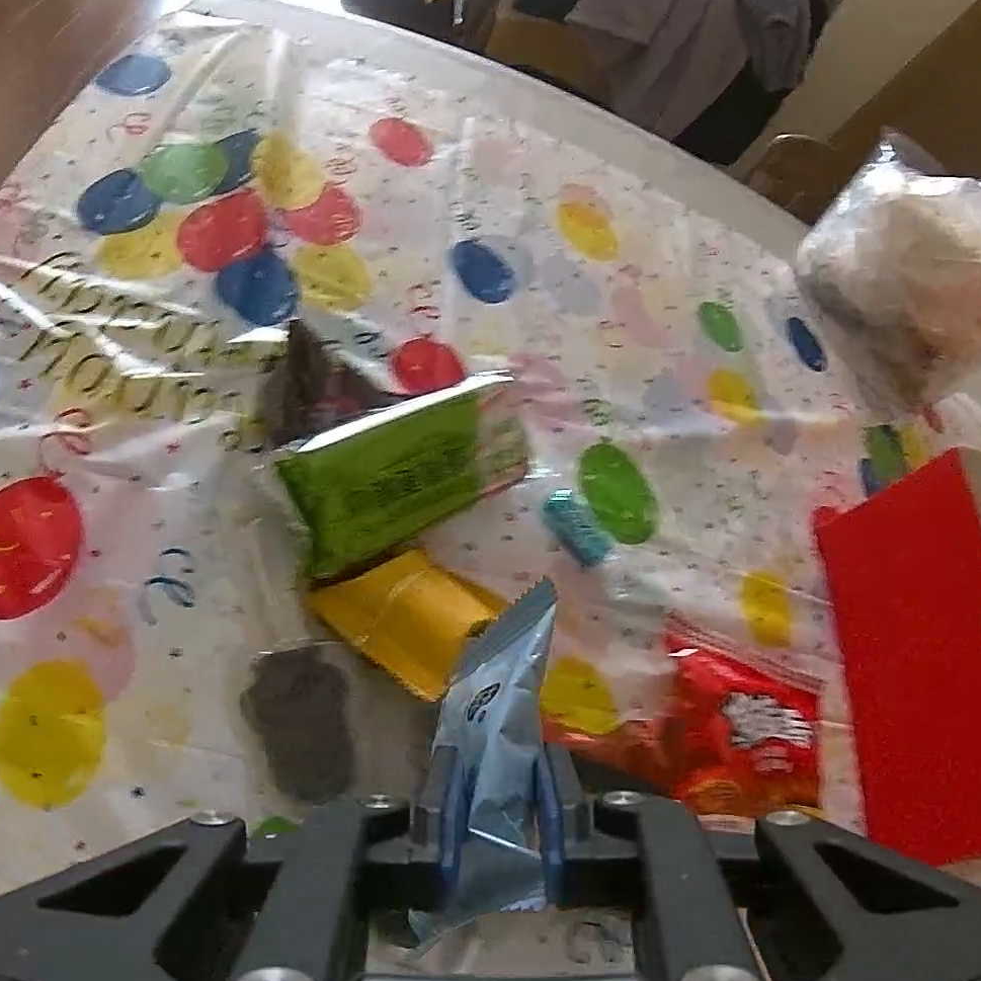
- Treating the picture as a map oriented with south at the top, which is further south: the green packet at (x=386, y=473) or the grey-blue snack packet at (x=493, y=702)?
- the green packet
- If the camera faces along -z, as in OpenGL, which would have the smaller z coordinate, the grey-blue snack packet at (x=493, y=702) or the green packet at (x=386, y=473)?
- the green packet
